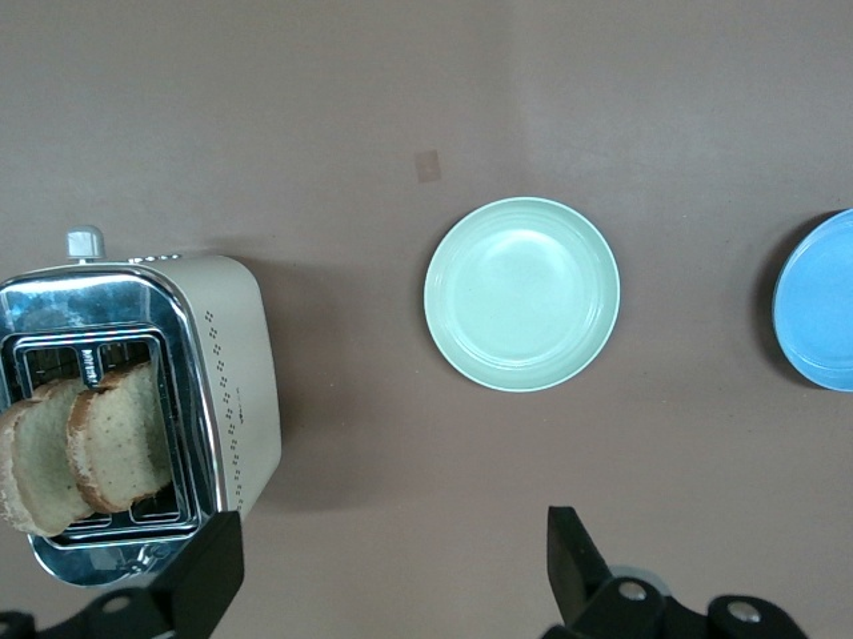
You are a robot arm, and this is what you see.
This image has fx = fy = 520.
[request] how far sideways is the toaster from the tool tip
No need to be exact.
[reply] 225 mm left
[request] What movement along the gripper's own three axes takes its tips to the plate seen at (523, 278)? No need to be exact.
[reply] 105 mm right, 77 mm up, 380 mm forward
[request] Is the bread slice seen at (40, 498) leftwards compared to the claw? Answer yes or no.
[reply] Yes
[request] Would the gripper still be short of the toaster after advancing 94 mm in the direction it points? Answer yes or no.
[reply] Yes
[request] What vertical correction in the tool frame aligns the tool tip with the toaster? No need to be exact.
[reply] 51 mm up
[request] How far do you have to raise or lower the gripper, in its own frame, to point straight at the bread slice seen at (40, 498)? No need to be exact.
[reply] 72 mm down
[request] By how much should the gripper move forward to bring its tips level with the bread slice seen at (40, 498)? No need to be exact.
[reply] Roughly 179 mm
